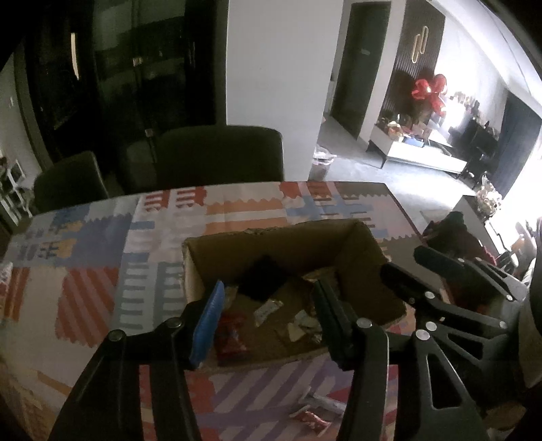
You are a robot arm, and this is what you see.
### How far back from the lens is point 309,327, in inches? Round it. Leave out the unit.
12

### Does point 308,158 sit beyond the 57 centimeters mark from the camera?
yes

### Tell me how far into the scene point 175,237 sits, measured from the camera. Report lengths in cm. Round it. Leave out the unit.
41

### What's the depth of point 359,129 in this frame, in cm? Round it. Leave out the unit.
241

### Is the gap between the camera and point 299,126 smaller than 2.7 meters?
yes

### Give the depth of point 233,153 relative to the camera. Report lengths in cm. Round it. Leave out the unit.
54

